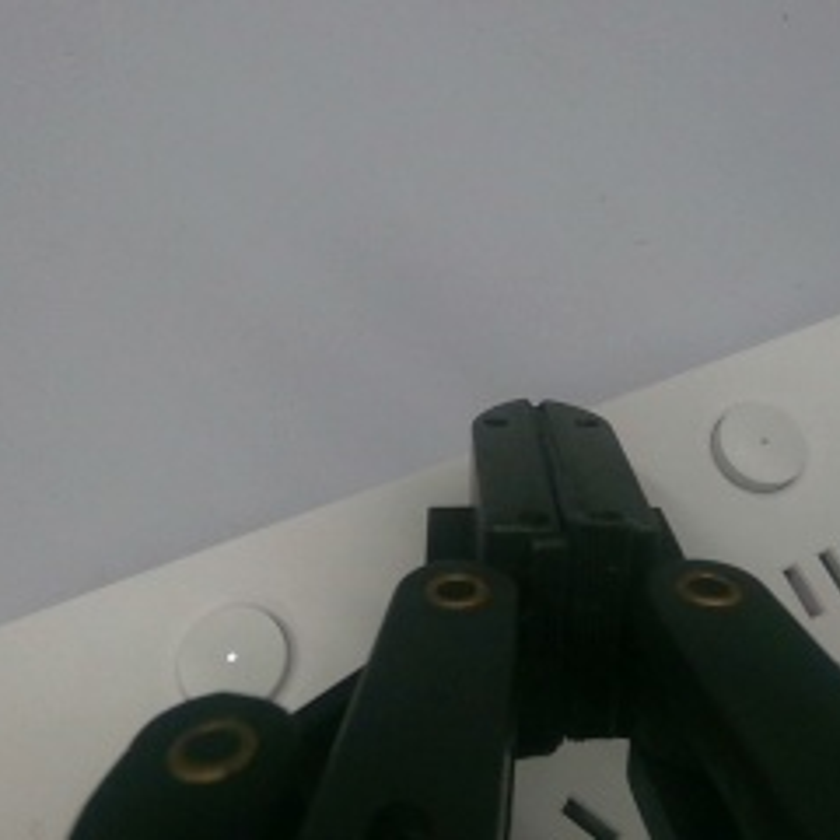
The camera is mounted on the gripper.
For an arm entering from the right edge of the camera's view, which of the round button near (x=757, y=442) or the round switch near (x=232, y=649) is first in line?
The round button.
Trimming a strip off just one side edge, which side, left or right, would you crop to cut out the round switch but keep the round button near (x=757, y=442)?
Left.
